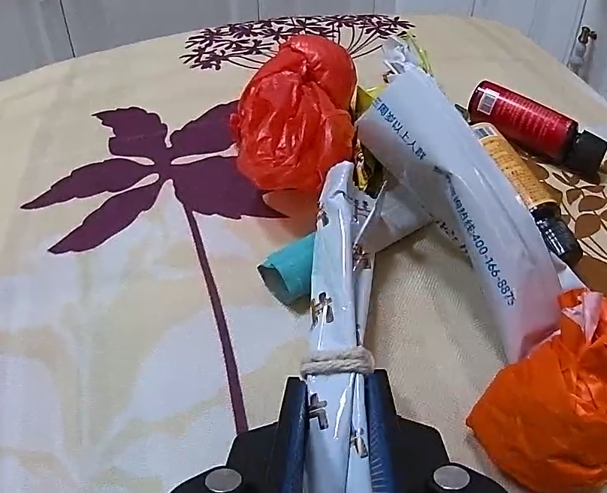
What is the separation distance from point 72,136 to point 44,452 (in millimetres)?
174

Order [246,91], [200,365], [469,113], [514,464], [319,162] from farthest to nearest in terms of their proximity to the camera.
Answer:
[469,113] → [246,91] → [319,162] → [200,365] → [514,464]

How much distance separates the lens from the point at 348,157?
0.165 m

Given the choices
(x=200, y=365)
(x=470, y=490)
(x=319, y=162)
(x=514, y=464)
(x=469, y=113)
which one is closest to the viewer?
(x=470, y=490)

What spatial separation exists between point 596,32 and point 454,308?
622 millimetres

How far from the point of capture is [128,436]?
117 mm

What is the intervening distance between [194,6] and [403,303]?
989 mm

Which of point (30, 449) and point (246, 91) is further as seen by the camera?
point (246, 91)

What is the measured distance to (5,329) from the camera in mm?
143

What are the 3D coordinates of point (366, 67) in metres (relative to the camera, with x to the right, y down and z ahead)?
(0.037, -0.109, 0.264)

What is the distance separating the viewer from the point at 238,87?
0.819 feet

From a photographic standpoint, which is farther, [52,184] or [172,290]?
[52,184]

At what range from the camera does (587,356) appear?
3.56 inches

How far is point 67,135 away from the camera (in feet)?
0.749

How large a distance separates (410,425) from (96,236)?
0.139 meters

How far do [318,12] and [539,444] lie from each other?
1109mm

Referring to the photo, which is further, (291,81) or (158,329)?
(291,81)

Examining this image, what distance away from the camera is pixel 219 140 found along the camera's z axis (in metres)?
0.213

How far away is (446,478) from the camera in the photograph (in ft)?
0.241

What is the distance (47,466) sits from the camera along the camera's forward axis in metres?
0.109

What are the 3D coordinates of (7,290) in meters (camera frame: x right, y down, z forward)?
(-0.117, 0.015, 0.155)

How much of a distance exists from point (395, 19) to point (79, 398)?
0.331 meters

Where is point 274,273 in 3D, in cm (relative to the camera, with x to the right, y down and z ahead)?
(-0.9, 0.8, 14.3)
